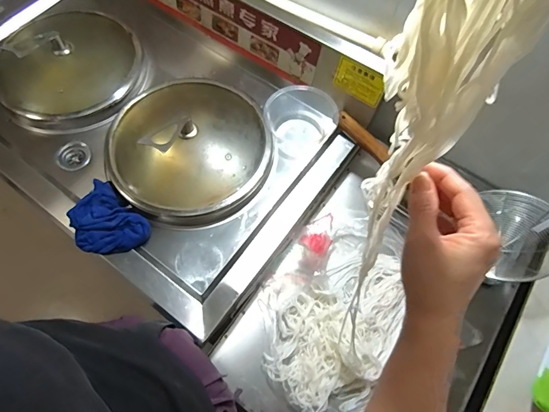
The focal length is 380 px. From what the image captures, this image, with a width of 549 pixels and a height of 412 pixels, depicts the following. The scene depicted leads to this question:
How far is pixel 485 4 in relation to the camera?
0.625 ft

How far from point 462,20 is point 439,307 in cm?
18.7

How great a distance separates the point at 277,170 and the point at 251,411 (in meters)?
0.434

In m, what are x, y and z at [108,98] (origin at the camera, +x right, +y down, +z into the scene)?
(-0.350, -0.226, 0.772)

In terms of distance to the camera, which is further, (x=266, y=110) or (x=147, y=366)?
(x=266, y=110)

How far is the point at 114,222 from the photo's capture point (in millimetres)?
658

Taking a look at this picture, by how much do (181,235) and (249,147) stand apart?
0.212 m

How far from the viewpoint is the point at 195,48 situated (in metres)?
1.097

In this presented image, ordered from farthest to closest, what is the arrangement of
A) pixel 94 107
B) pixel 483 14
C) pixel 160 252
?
pixel 94 107, pixel 160 252, pixel 483 14

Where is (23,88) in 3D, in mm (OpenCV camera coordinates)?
(-560, -262, 809)

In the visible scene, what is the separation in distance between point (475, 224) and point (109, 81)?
765 millimetres

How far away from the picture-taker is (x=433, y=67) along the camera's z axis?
0.730 ft

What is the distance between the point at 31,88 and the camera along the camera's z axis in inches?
31.78

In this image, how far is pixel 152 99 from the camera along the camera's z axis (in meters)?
0.779

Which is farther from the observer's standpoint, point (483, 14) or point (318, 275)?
point (318, 275)

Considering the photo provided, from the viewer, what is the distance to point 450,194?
12.08 inches

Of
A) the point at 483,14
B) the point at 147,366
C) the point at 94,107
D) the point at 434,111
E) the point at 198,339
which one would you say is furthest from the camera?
the point at 94,107

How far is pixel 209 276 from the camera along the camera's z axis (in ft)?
2.154

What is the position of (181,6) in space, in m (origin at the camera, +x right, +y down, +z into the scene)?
(-0.211, -0.450, 0.839)

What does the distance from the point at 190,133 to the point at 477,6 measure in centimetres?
57.9

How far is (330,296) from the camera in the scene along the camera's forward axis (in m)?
0.706

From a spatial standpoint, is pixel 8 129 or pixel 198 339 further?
pixel 8 129
